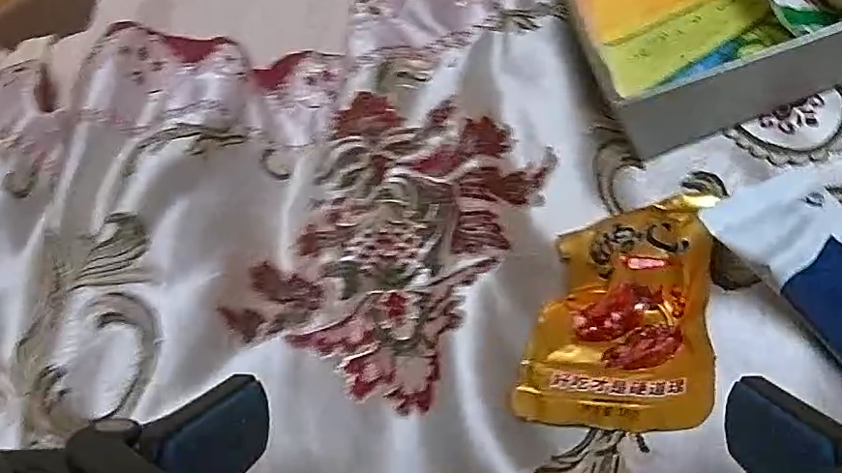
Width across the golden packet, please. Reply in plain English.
About 0.056 meters across.
